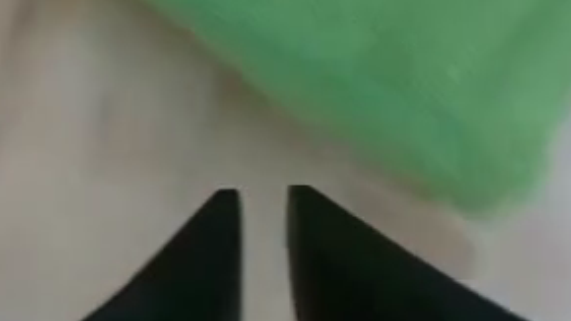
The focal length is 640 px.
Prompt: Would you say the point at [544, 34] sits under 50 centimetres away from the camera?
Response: Yes

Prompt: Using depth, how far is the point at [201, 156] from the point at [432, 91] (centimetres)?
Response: 6.4 centimetres

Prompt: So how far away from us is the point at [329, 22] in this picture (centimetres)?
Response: 16.5 centimetres

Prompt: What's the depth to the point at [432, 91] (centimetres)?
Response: 17.6 centimetres

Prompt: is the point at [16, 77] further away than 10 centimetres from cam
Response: Yes

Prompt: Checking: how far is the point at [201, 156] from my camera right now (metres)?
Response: 0.165 metres

